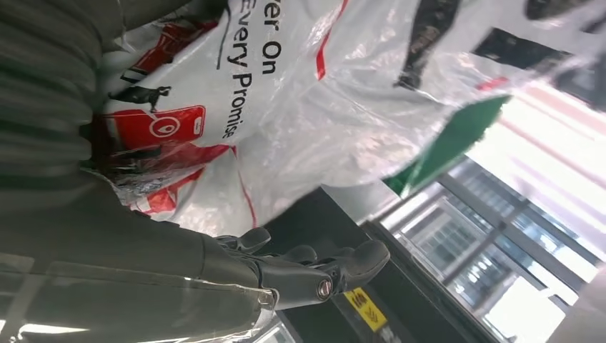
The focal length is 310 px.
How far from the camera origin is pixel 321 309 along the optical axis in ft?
0.919

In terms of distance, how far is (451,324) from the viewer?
0.887ft

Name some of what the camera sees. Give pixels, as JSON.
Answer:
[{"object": "package", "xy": [300, 93]}]
